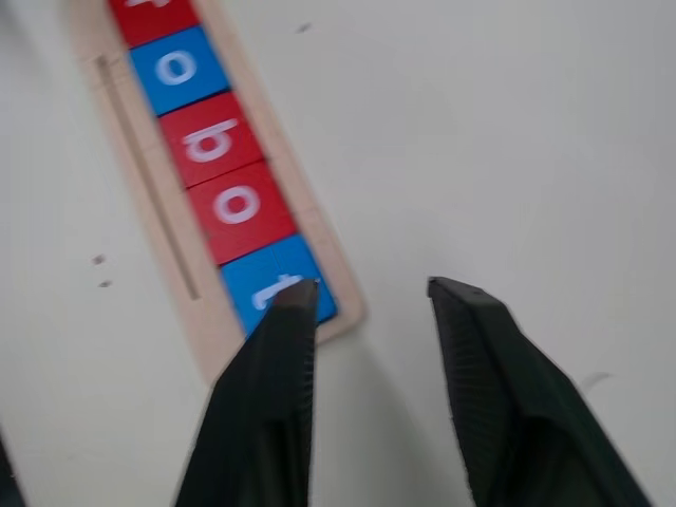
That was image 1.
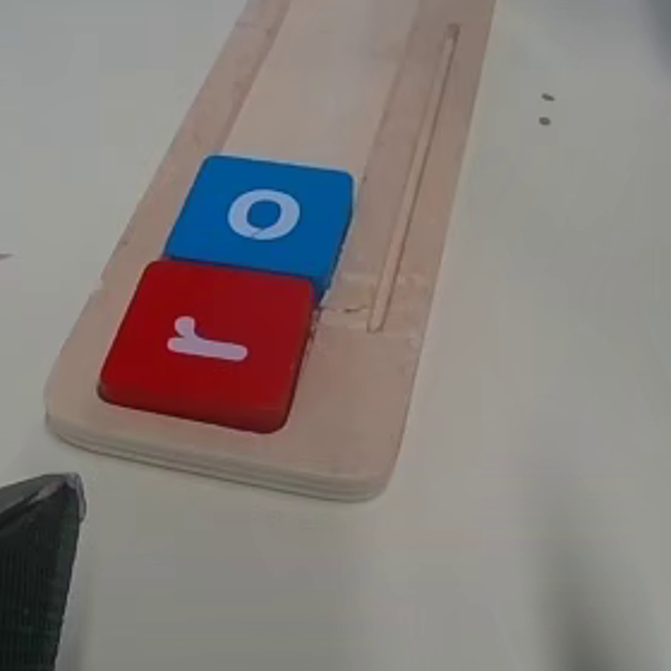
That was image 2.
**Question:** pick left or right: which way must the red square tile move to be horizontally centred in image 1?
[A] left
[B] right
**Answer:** B

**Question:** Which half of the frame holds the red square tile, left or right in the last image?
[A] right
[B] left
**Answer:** B

